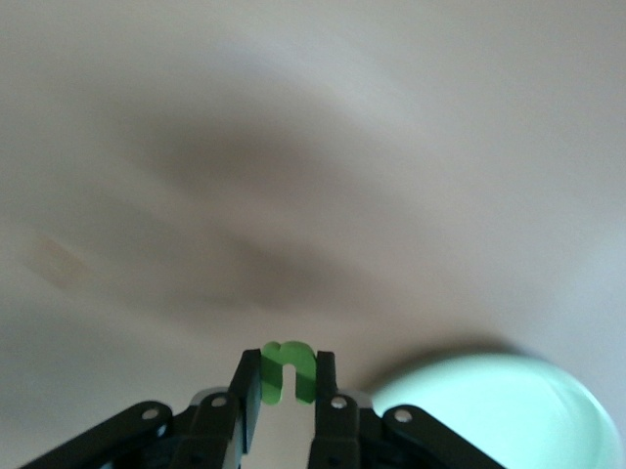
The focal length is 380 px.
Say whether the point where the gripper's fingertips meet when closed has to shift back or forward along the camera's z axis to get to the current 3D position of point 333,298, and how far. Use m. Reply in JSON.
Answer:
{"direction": "forward", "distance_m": 0.065}

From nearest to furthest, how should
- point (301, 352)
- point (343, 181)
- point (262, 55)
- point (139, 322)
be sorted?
point (301, 352), point (262, 55), point (343, 181), point (139, 322)

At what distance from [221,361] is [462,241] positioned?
165mm

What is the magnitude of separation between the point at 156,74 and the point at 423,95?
0.438 feet

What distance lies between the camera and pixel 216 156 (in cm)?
19.8

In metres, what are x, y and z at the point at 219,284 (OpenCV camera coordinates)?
(-0.056, 0.029, 0.222)

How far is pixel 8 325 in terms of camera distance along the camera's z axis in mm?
221

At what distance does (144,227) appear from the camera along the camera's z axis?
20.7cm

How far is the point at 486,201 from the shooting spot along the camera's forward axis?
21.6 centimetres

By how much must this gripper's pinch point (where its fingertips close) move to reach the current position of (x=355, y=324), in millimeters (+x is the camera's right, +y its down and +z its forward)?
(36, -4, 72)

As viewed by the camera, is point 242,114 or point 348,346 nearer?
point 242,114

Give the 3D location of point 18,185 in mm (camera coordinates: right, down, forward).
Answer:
(-155, -27, 195)

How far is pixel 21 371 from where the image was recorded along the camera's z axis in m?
0.232

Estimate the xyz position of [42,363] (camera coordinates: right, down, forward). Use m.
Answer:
(-0.168, 0.079, 0.231)

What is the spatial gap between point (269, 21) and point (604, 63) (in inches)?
6.83

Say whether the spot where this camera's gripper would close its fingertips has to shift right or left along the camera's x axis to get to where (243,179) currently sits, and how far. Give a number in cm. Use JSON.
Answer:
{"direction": "left", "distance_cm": 2.8}

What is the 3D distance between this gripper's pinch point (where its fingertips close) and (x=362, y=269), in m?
0.082

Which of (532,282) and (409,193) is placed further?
(532,282)

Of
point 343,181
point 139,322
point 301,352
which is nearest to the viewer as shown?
point 301,352

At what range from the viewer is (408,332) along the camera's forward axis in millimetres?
240

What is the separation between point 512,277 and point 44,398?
30.5cm

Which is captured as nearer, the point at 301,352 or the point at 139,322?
the point at 301,352

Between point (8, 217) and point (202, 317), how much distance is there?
4.58 inches

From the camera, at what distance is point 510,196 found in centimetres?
21.6

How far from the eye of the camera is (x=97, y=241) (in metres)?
0.208

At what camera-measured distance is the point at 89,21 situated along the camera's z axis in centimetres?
17.3

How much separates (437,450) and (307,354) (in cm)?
6.5
